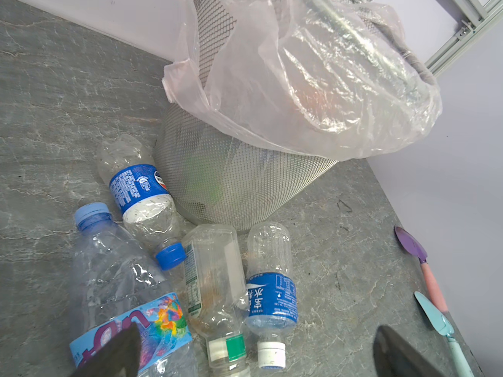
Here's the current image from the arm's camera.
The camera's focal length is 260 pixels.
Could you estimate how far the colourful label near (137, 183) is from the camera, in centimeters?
about 28.5 cm

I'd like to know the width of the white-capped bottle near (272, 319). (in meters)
about 0.056 m

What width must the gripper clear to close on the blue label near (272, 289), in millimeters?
about 54 mm

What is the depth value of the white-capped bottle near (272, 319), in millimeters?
about 285 mm

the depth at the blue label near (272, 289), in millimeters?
about 299 mm

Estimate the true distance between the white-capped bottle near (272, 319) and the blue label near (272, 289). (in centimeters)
about 3.0 cm

